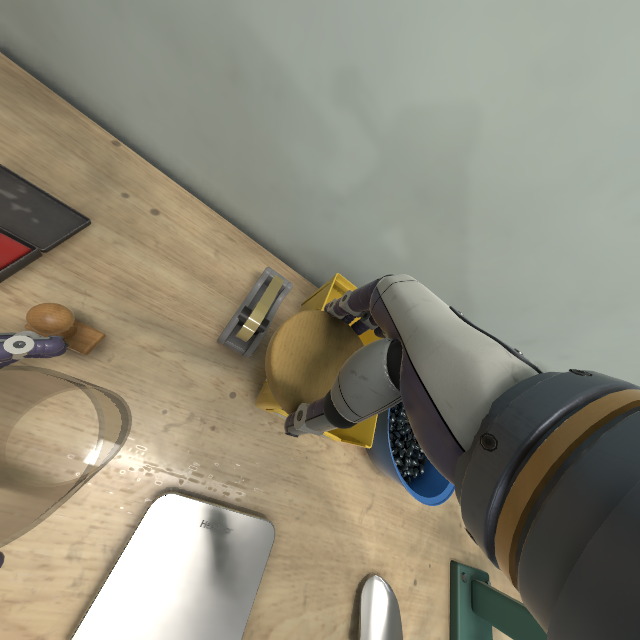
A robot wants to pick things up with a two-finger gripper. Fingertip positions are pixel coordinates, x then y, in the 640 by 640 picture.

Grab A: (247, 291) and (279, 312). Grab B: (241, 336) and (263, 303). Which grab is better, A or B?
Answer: A

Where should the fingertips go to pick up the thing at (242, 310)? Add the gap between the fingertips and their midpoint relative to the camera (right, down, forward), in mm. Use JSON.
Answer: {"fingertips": [[239, 295], [276, 319]], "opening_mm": 72, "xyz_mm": [-103, -21, 380]}

